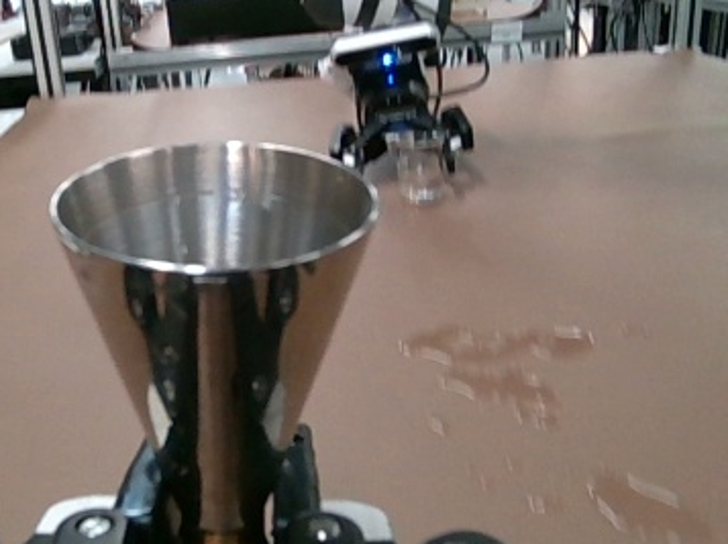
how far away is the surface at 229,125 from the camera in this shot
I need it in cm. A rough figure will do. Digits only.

111

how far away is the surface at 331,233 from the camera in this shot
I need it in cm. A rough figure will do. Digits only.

12

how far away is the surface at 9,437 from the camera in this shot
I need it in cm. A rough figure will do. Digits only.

44

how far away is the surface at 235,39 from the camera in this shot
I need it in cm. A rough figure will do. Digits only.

197

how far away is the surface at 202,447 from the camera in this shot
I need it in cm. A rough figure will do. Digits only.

11

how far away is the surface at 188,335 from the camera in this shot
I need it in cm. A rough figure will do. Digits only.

10

